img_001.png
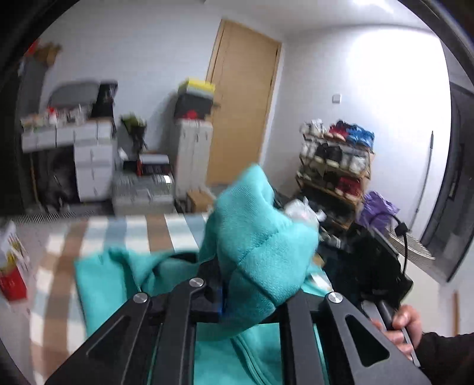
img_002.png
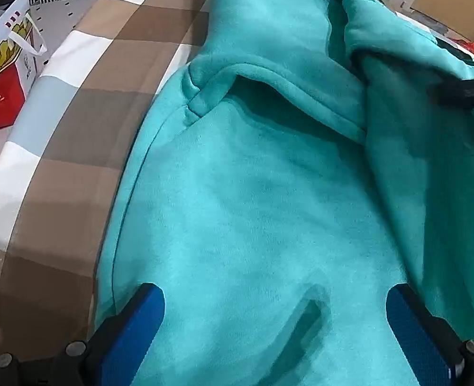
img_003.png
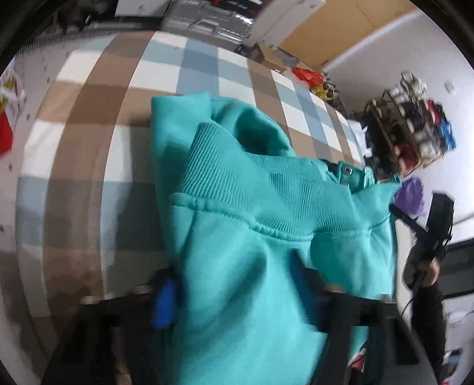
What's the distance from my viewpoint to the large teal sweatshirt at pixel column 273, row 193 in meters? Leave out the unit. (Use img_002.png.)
0.14

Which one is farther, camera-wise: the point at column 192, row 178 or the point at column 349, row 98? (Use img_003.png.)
point at column 349, row 98

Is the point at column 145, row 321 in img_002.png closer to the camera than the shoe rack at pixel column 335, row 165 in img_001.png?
Yes.

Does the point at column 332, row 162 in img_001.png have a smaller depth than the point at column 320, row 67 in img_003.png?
Yes.

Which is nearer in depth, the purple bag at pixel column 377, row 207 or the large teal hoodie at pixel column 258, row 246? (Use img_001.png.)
large teal hoodie

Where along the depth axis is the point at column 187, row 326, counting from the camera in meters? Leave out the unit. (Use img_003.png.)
0.06

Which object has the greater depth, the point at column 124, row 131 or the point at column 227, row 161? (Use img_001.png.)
point at column 227, row 161

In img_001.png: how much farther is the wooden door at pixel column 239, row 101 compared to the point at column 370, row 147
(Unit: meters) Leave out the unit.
0.82

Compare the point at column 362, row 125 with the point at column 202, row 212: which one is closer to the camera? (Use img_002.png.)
point at column 202, row 212

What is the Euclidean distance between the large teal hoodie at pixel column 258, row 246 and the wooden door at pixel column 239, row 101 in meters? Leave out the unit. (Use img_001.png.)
2.22

